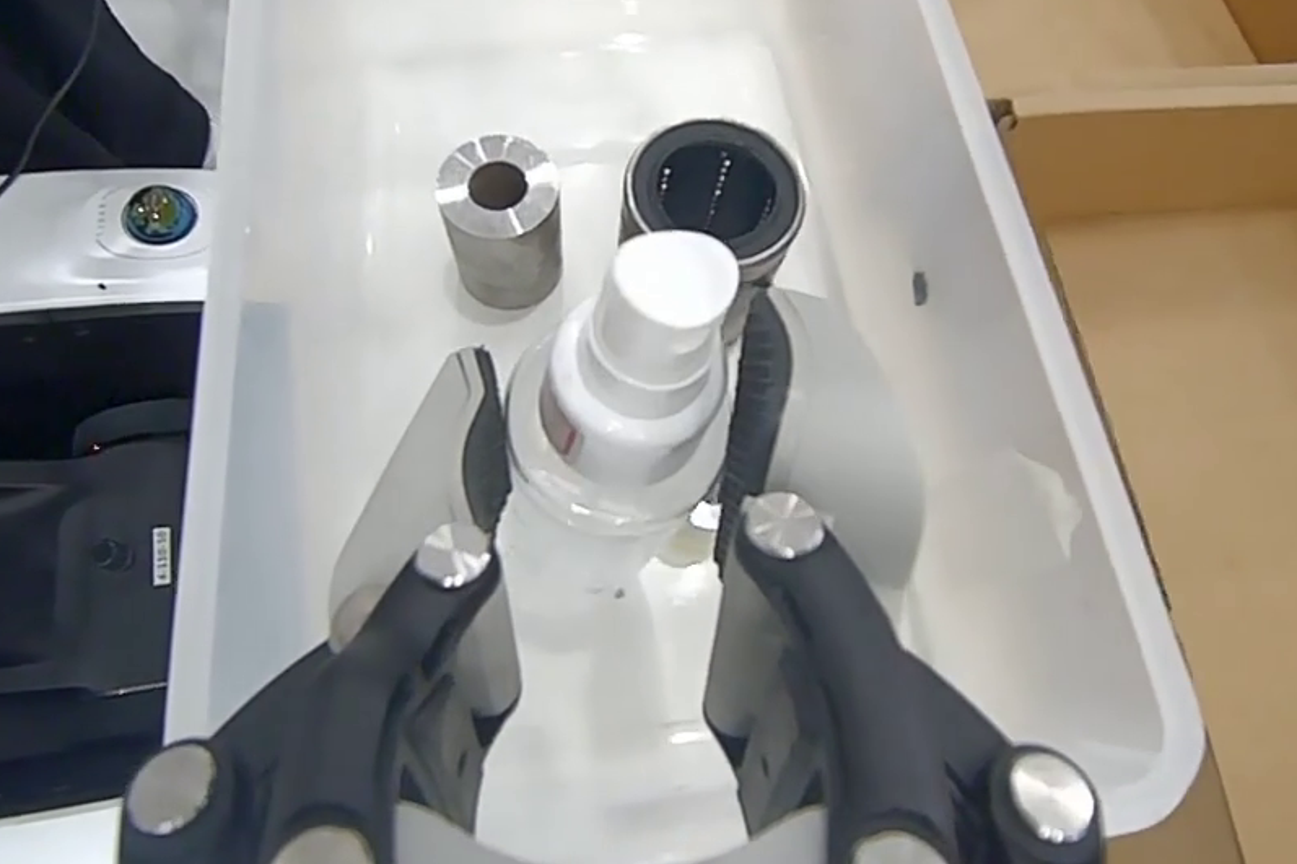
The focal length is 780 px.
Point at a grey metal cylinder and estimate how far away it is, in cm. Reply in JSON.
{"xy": [495, 218], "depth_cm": 23.6}
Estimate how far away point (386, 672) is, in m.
0.076
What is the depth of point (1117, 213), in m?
0.303
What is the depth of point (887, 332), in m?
0.253
